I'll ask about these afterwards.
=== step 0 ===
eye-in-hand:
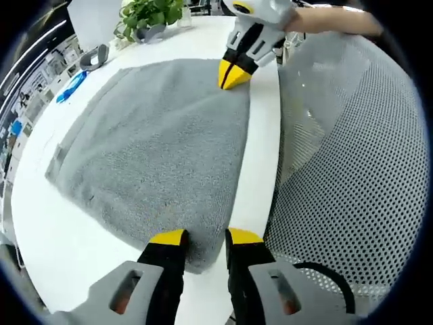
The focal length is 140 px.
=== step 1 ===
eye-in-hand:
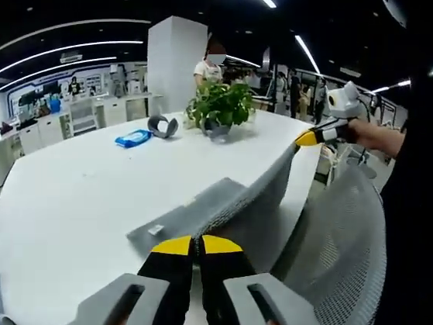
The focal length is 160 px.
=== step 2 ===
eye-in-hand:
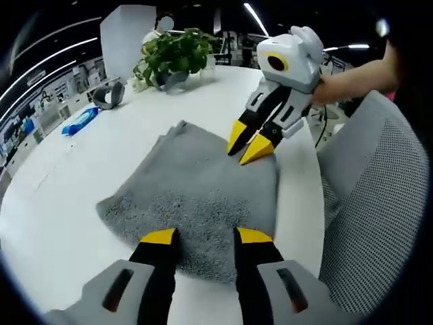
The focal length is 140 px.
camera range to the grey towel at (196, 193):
5.7 inches
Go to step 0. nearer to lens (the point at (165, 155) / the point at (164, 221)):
the point at (164, 221)
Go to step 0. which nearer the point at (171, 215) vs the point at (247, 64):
the point at (171, 215)
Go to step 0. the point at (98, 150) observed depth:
6.5 inches
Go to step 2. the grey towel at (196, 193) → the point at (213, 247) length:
2.3 inches
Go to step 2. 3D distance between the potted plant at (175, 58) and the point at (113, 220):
24.0 inches
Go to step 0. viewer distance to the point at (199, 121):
6.9 inches
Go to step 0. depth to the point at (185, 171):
5.8 inches
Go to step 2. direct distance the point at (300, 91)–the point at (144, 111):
15.8 inches
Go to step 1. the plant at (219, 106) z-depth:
32.2 inches
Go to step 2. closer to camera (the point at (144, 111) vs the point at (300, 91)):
the point at (300, 91)
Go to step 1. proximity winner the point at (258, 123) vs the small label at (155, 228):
the small label at (155, 228)
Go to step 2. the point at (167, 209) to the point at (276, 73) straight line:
8.1 inches
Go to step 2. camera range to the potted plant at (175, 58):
18.1 inches
